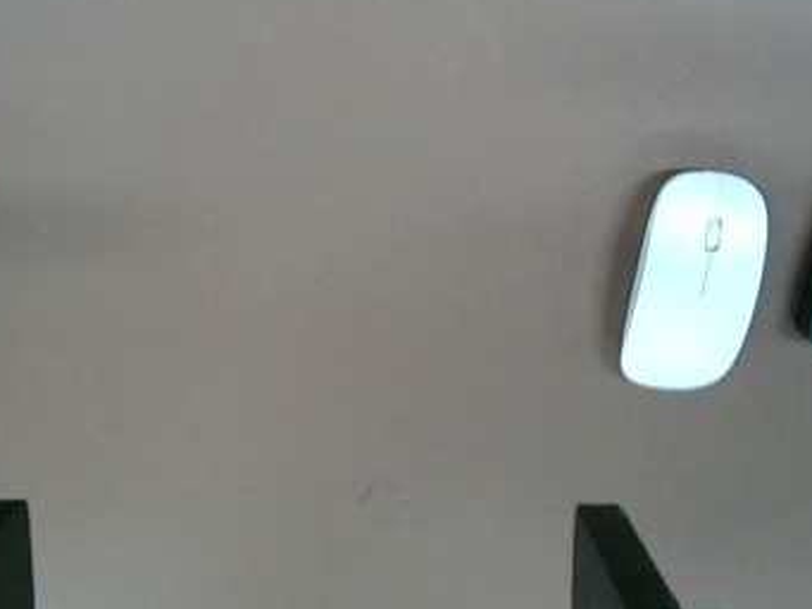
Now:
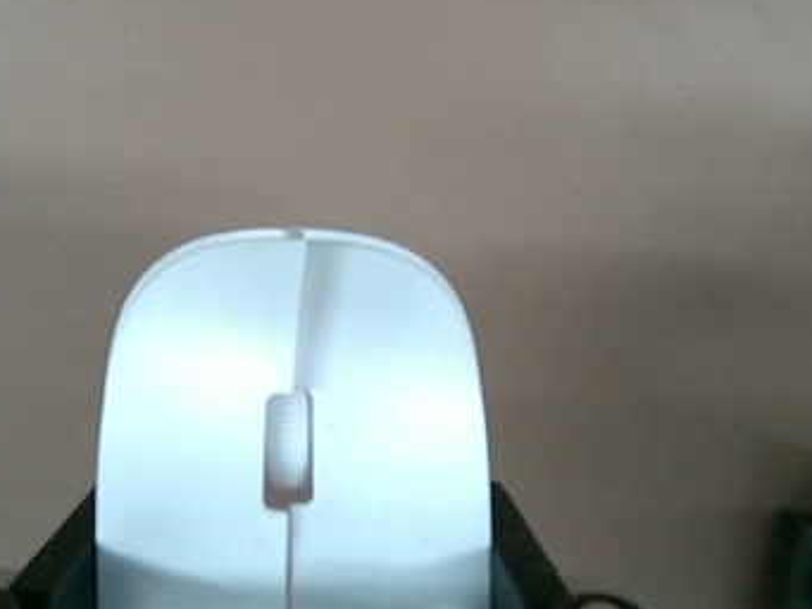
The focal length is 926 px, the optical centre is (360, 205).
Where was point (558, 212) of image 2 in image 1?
out of view
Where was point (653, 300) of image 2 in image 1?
[779, 53]
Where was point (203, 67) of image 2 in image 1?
out of view
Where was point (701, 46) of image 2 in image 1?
out of view
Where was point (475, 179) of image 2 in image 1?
out of view
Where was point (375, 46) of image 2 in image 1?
out of view
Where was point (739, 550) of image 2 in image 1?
out of view
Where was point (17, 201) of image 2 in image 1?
out of view
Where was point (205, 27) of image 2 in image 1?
out of view
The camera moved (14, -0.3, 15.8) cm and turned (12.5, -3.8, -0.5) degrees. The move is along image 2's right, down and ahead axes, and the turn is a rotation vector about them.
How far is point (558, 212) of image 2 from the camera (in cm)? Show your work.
Same point in image 1: out of view, so can't triangulate
Estimated depth ≈ 25.6 cm
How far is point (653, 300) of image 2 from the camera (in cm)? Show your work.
Same point in image 1: (779, 53)
Lens distortion: small
Corrected for the turn = (779, 53) rotated by (-12.5, 3.8, 0.5) degrees = (851, 259)
Shift in x = 851 - 653 = 198 px
Pixels from centre = 851 - 360 = 491 px
Depth = (focal length * move right - pixels from centre * move ahead) / shift = (926 * 14 - 491 * 15.8) / 198 = (12964 - 7757.8) / 198 = 5206.2 / 198 = 26.3 cm
